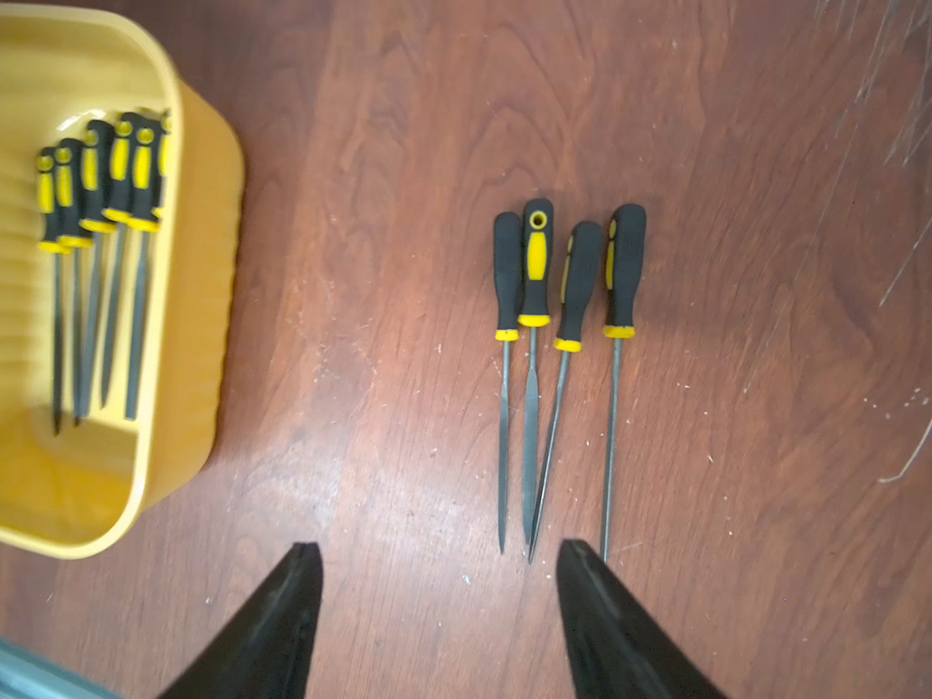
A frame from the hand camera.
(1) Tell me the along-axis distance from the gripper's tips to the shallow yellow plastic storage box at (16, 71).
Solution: 19.7 cm
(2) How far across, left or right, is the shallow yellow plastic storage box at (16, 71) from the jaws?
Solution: left by 24.3 cm
